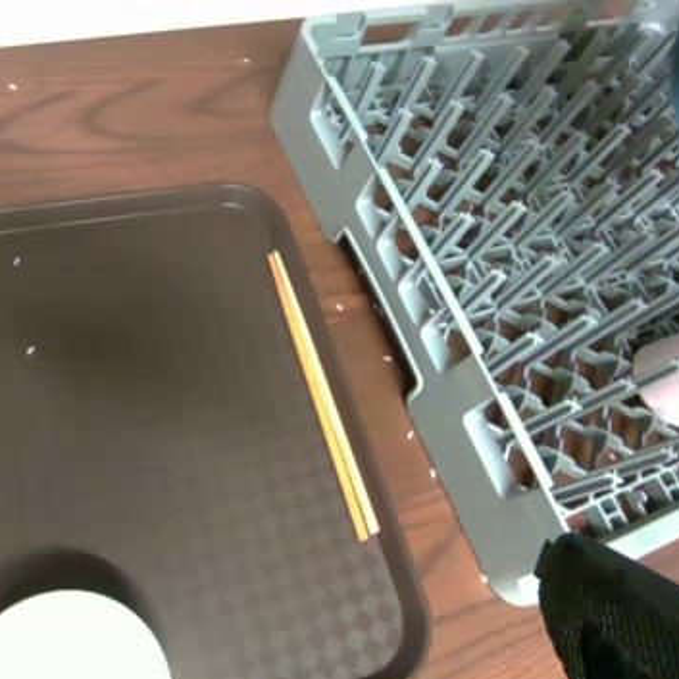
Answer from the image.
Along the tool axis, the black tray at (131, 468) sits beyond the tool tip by 285 mm.
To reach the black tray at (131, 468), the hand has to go left.
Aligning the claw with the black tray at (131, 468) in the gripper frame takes 82 mm left and 197 mm down.
